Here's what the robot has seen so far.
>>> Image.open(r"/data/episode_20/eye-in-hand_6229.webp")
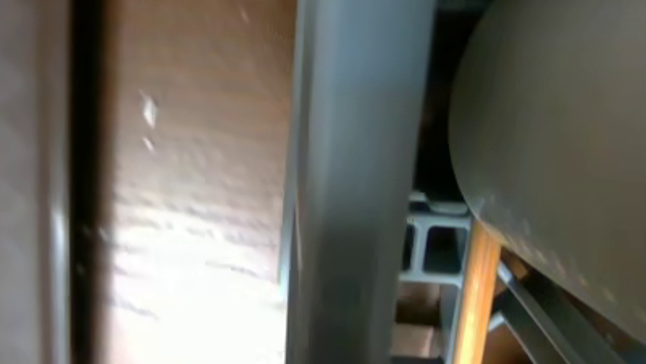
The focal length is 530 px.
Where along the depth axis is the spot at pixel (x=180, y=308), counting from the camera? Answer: approximately 15.5 centimetres
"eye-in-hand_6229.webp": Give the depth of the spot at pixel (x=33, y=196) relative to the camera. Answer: approximately 14.7 centimetres
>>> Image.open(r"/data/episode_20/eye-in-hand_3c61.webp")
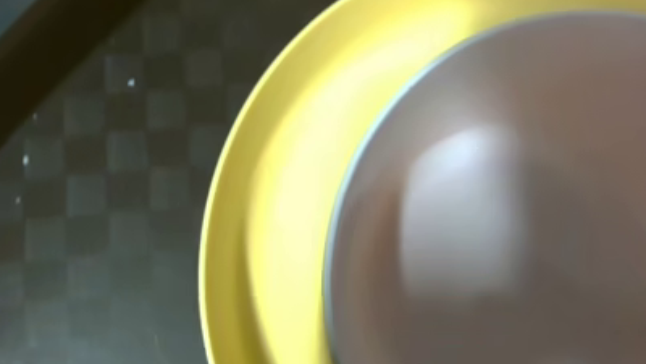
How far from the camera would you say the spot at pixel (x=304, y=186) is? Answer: approximately 15.1 centimetres
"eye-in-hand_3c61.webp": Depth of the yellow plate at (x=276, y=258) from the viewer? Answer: approximately 14.6 centimetres
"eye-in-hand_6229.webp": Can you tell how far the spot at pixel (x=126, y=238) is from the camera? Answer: approximately 15.0 centimetres
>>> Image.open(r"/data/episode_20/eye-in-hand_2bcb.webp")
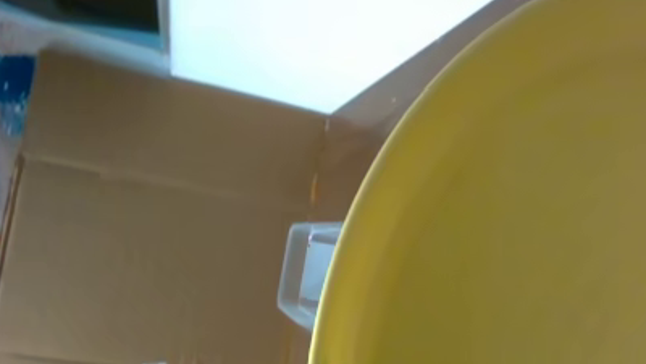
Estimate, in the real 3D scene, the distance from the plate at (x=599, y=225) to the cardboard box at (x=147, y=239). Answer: approximately 103.3 centimetres
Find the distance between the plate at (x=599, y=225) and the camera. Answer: approximately 13.7 centimetres
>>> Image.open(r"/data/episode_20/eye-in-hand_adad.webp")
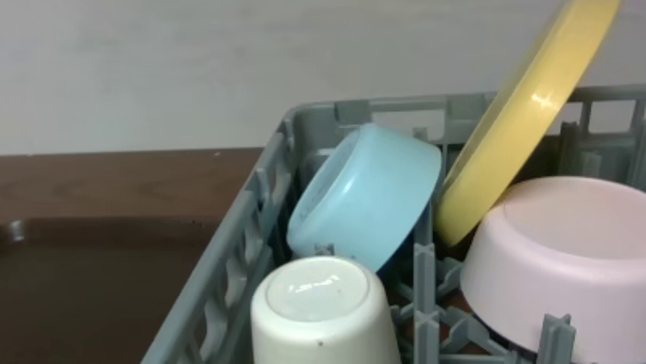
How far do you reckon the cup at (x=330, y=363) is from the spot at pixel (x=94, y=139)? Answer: approximately 59.6 centimetres
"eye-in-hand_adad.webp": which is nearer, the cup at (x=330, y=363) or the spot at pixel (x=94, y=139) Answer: the cup at (x=330, y=363)
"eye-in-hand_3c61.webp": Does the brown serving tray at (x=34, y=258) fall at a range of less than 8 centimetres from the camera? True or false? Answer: false
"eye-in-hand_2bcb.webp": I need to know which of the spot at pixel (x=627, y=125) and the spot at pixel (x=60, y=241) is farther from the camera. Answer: the spot at pixel (x=60, y=241)
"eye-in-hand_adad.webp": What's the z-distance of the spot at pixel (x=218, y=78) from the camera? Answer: approximately 62.3 centimetres
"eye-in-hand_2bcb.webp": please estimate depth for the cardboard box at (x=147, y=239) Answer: approximately 106.7 centimetres
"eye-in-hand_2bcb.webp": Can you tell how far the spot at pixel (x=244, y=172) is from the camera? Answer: approximately 114.3 centimetres
